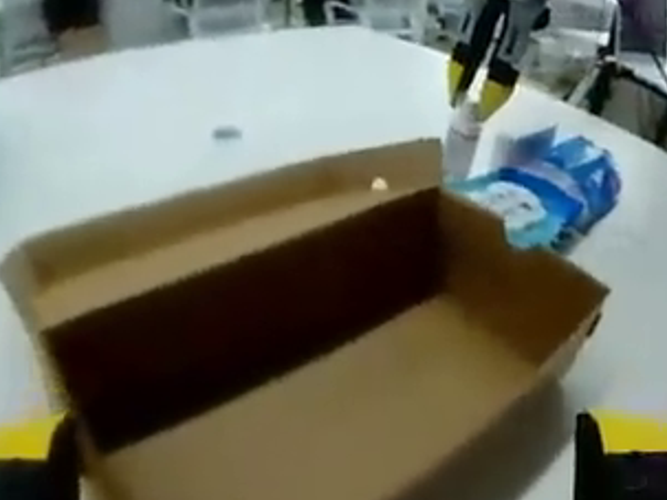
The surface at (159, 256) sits 36.7 cm from the camera.
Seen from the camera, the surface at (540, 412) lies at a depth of 28.5 cm.
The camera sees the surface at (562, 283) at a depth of 27.8 cm.
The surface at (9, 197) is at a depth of 44.0 cm.
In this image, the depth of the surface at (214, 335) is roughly 26.9 cm.
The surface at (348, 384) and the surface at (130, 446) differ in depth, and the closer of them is the surface at (130, 446).
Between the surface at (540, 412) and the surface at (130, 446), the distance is 26.5 cm.
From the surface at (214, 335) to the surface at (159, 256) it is 13.0 cm.
